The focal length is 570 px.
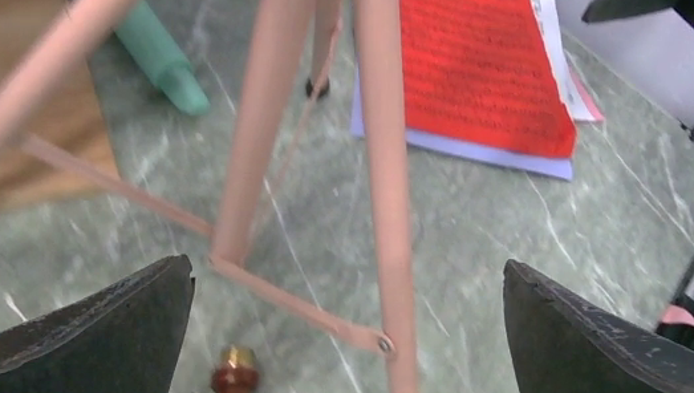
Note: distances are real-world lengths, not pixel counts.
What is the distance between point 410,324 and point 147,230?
0.716 ft

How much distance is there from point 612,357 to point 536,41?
1.915 ft

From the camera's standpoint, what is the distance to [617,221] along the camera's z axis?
19.83 inches

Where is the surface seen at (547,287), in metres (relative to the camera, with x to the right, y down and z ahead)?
(0.042, 0.019, 0.117)

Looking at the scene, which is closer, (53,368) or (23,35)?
(53,368)

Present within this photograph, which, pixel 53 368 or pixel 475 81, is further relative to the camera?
pixel 475 81

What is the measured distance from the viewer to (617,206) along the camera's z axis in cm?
51.4

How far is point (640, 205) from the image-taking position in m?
0.524

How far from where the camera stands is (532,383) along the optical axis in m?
0.121

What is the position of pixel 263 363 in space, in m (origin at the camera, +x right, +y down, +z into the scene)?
(-0.050, 0.101, 0.348)

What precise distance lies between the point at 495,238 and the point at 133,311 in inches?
14.81

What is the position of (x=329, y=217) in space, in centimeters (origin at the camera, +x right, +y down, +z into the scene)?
(-1.2, 1.5, 42.0)

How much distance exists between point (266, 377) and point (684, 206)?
0.436m

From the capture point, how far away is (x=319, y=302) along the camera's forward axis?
14.99 inches

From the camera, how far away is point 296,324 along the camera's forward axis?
367 mm

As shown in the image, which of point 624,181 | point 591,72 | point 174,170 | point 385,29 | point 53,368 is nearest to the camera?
point 53,368

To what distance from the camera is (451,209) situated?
457 mm

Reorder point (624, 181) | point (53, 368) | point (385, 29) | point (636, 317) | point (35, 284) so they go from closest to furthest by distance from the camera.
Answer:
point (53, 368) < point (385, 29) < point (35, 284) < point (636, 317) < point (624, 181)

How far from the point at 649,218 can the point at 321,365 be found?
1.144 ft

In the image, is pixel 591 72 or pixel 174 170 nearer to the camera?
pixel 174 170

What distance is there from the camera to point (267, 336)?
0.358 metres

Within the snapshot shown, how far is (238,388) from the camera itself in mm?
315

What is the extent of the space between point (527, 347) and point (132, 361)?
0.271ft
